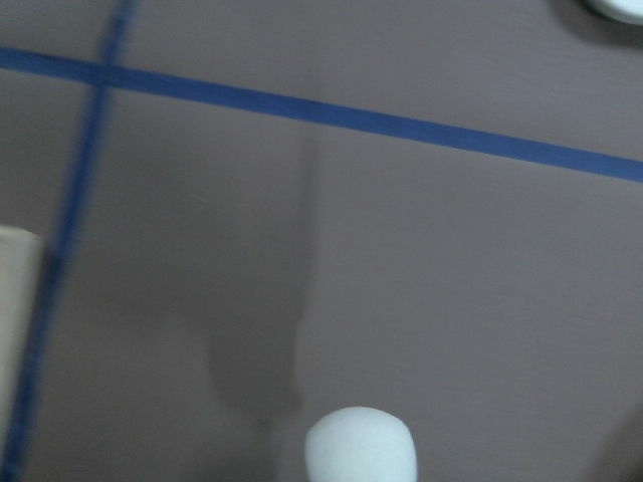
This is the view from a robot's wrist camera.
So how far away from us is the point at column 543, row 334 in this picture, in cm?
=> 22
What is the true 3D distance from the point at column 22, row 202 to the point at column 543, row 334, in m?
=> 0.25
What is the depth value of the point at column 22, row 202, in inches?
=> 8
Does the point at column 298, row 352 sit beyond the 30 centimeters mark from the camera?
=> no
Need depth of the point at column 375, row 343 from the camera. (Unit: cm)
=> 22
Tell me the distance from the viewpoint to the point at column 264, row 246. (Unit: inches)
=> 8
